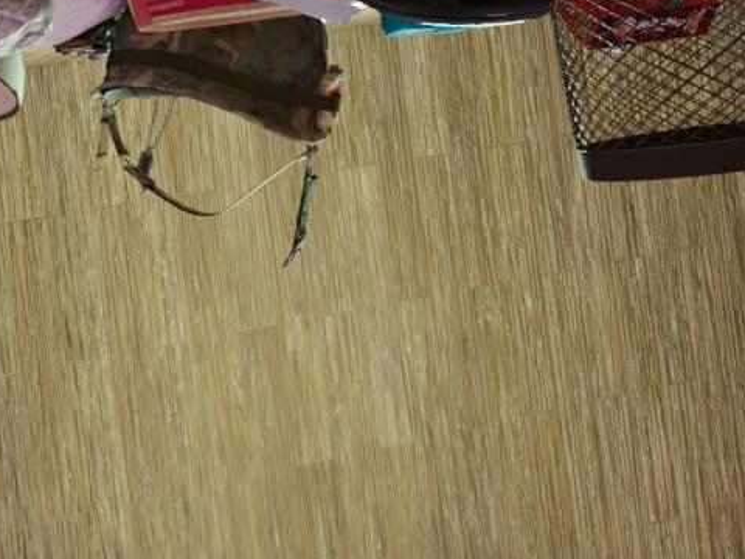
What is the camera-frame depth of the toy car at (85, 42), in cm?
123.5
